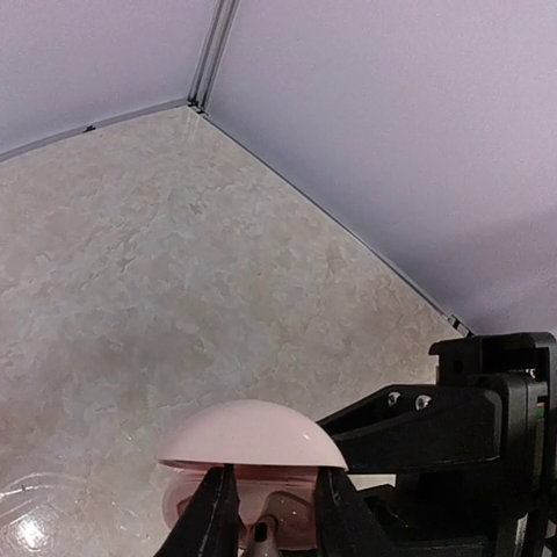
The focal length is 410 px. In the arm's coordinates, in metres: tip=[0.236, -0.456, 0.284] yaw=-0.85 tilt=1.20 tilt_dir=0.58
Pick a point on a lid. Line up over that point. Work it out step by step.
Lid: at (252, 432)
Spot straight below the gripper: (275, 481)
Error right in the image ≈ -0.009 m
Error up in the image ≈ 0.009 m
Image right, in the arm's axes = (cos(yaw), sin(yaw)) = (cos(-0.85), sin(-0.85)) = (0.660, -0.751)
Image up, in the arm's axes = (-sin(yaw), cos(yaw)) = (0.751, 0.660)
Move = error right * image right + error up * image up = -0.009 * (0.660, -0.751) + 0.009 * (0.751, 0.660) = (0.001, 0.013) m
New position = tip + move = (0.236, -0.456) + (0.001, 0.013) = (0.237, -0.443) m
Distance to move = sqrt(0.001^2 + 0.013^2) = 0.013 m
Lined up to begin with (within 0.02 m)? 0.013 < 0.02, so yes
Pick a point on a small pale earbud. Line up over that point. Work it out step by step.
Small pale earbud: at (265, 536)
Spot straight below the gripper: (275, 481)
Error right in the image ≈ 0.000 m
Error up in the image ≈ -0.013 m
Image right, in the arm's axes = (cos(yaw), sin(yaw)) = (cos(-0.85), sin(-0.85)) = (0.660, -0.751)
Image up, in the arm's axes = (-sin(yaw), cos(yaw)) = (0.751, 0.660)
Move = error right * image right + error up * image up = 0.000 * (0.660, -0.751) + (-0.013) * (0.751, 0.660) = (-0.010, -0.009) m
New position = tip + move = (0.236, -0.456) + (-0.010, -0.009) = (0.226, -0.465) m
Distance to move = sqrt((-0.010)^2 + (-0.009)^2) = 0.013 m
Lined up to begin with (within 0.02 m)? 0.013 < 0.02, so yes
